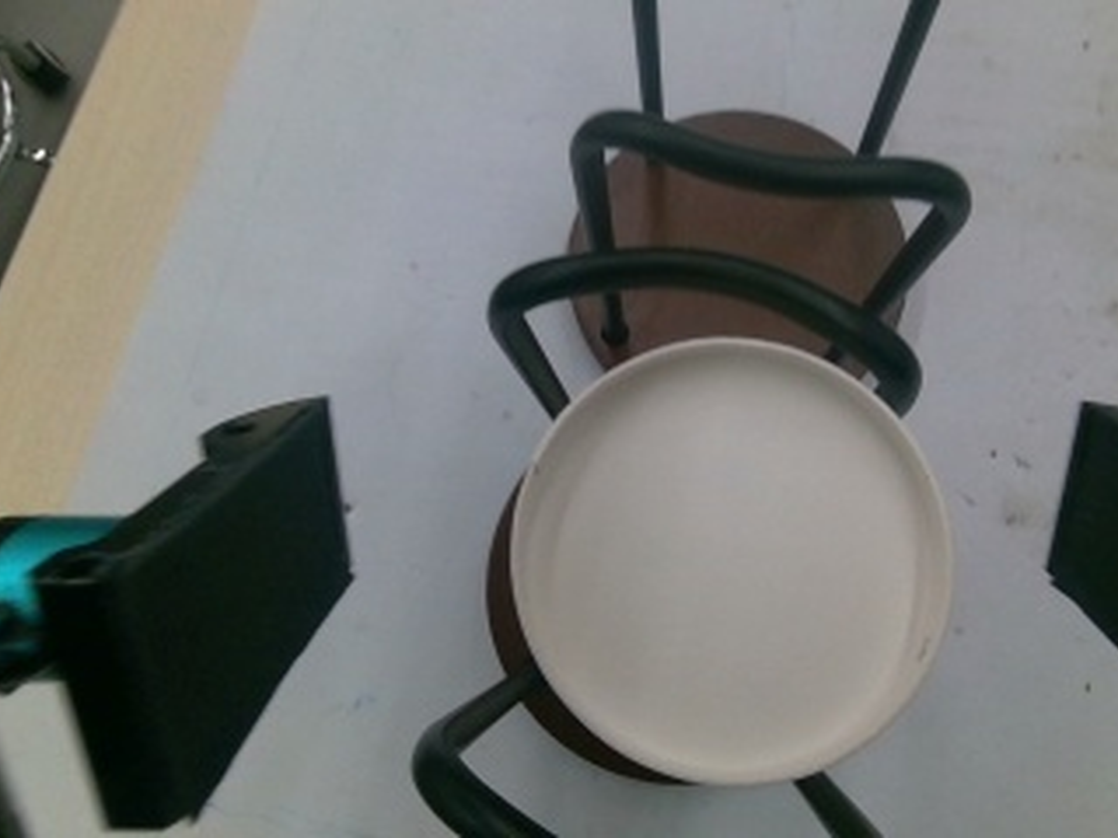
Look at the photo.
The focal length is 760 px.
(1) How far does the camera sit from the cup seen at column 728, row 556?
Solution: 9.8 cm
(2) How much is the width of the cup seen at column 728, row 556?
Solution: 5.5 cm
